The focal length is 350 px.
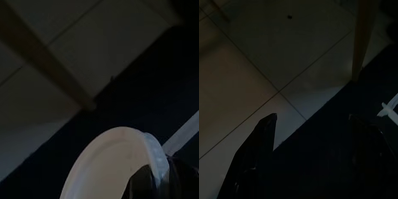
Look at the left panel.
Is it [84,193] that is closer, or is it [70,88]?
[84,193]

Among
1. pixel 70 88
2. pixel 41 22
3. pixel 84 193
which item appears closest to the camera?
pixel 84 193

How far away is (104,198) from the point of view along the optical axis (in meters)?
0.148

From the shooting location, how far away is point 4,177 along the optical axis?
0.753 m

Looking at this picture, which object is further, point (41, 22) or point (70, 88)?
point (41, 22)

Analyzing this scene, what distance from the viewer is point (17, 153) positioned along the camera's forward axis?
2.523 ft

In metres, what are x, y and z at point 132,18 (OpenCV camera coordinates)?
(0.083, -0.200, 0.850)

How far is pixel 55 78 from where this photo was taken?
24.51 inches

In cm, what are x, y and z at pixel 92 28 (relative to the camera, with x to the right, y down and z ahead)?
(-1.6, -17.3, 85.5)

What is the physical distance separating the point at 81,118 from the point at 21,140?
143 mm

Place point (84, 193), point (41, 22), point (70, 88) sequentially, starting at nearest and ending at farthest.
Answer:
1. point (84, 193)
2. point (70, 88)
3. point (41, 22)

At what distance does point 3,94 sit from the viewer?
829 millimetres

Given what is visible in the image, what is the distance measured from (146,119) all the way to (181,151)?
10.0 centimetres

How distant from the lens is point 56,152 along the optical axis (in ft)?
2.470

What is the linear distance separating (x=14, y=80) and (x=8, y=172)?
21.5cm

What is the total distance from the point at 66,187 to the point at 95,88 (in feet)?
2.077

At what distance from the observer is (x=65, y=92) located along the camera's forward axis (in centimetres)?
68.1

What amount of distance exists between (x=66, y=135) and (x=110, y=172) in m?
0.621

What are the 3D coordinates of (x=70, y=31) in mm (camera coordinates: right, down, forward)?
(-68, -167, 861)

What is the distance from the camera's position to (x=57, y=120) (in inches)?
30.69

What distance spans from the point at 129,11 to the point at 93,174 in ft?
2.463

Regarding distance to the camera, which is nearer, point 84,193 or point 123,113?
point 84,193

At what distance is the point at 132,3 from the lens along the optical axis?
2.840 ft
